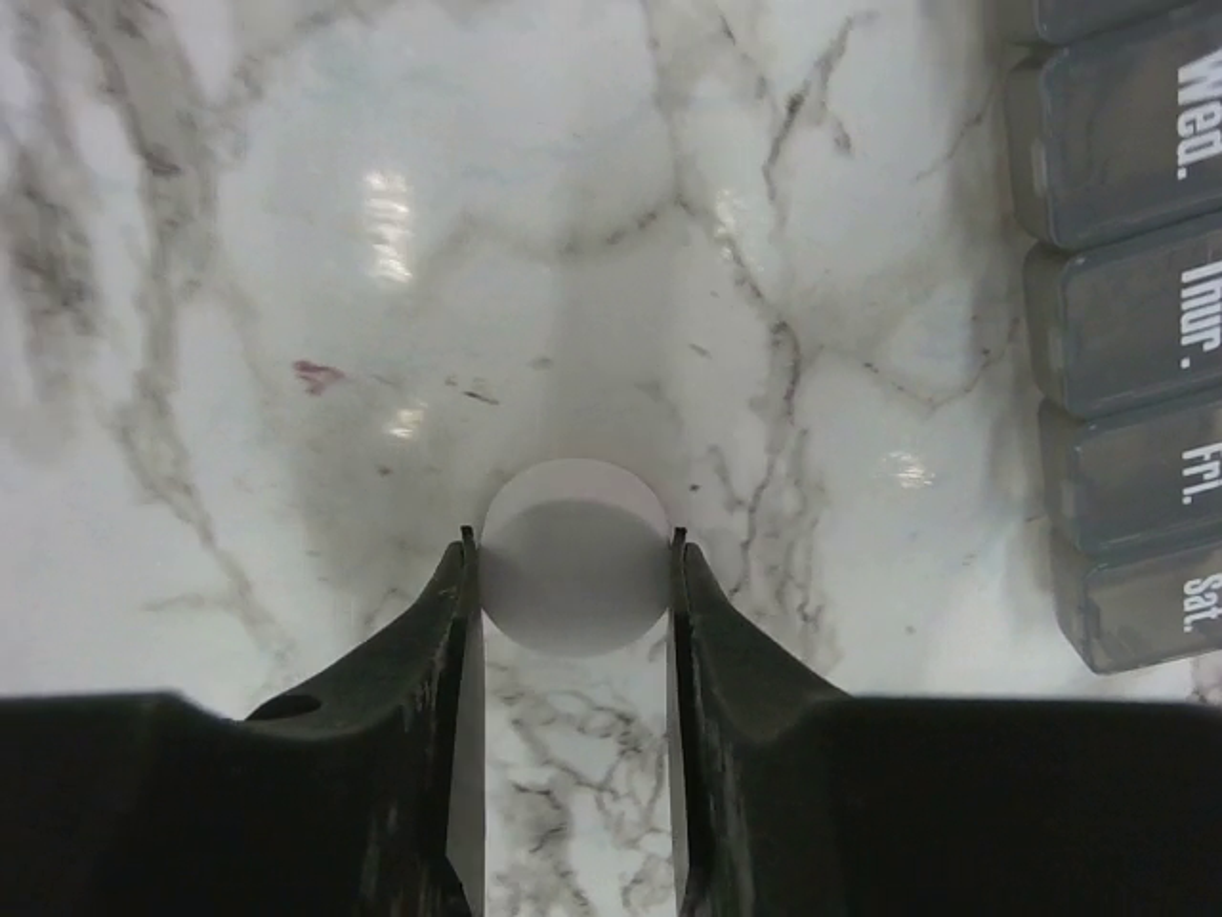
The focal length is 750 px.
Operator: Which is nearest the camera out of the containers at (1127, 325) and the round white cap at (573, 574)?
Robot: the containers
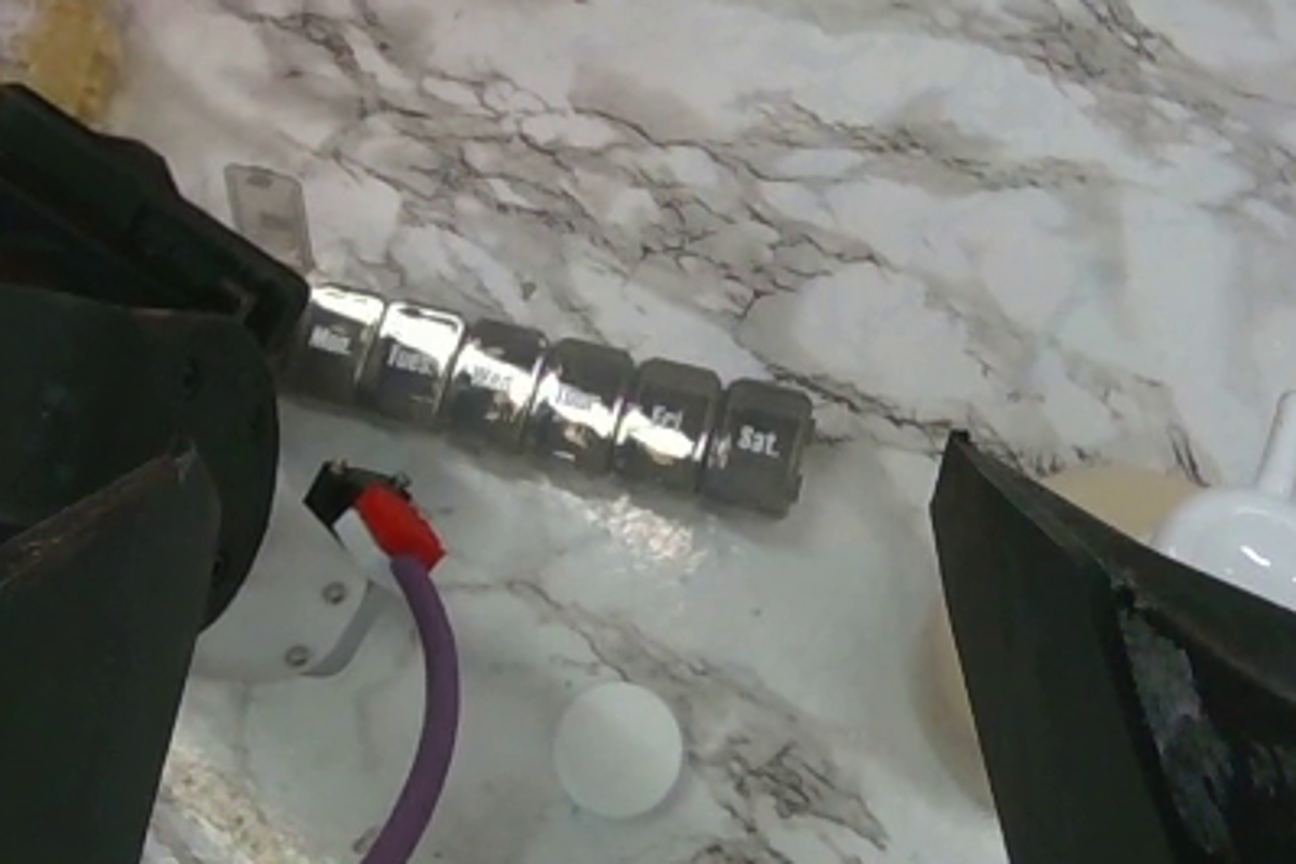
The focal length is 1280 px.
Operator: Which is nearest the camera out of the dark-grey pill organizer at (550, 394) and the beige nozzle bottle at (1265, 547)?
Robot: the beige nozzle bottle
